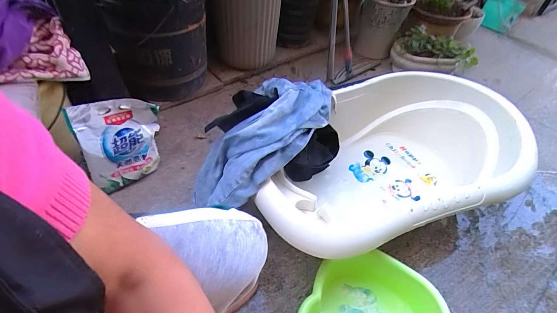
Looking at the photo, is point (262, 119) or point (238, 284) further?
point (262, 119)

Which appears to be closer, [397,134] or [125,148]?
[125,148]

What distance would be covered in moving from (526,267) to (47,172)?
1.103 meters

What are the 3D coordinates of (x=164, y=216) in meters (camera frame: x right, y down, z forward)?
(-0.136, 0.072, 0.365)

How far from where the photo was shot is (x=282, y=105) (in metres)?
0.651

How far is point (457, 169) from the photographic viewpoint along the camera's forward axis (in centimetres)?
99.1

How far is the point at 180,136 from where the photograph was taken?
1.091 metres

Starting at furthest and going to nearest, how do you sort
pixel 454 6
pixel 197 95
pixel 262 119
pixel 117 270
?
pixel 454 6
pixel 197 95
pixel 262 119
pixel 117 270

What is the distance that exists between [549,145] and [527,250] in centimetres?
59.7

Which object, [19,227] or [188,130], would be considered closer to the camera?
[19,227]

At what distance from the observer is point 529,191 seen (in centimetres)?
100.6

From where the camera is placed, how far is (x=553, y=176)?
1.103 meters

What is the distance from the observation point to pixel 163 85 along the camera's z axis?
3.662ft

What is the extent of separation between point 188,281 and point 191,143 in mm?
839

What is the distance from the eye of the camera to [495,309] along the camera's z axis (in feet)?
2.492

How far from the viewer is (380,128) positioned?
3.685 feet

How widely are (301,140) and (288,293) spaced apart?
377 millimetres

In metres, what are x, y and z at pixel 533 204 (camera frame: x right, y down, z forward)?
(0.818, 0.155, 0.980)

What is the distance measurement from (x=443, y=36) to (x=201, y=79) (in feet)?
3.884

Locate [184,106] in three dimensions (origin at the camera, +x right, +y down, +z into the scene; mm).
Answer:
(-378, -201, 1223)

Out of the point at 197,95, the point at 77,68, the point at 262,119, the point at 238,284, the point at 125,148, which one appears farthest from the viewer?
the point at 197,95

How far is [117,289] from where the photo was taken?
10.07 inches

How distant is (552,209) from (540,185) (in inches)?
3.65
